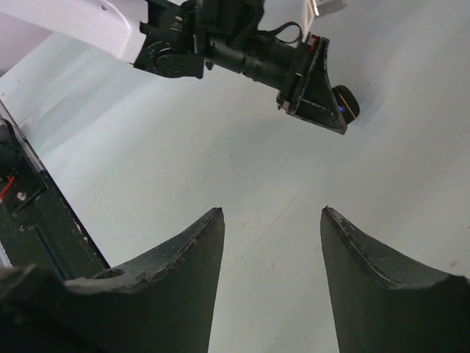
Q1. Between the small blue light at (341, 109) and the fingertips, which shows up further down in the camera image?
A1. The fingertips are further down in the camera image.

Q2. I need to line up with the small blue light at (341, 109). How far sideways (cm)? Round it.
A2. About 9 cm right.

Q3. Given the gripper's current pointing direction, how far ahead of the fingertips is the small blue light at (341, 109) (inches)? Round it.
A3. 10 in from the fingertips.

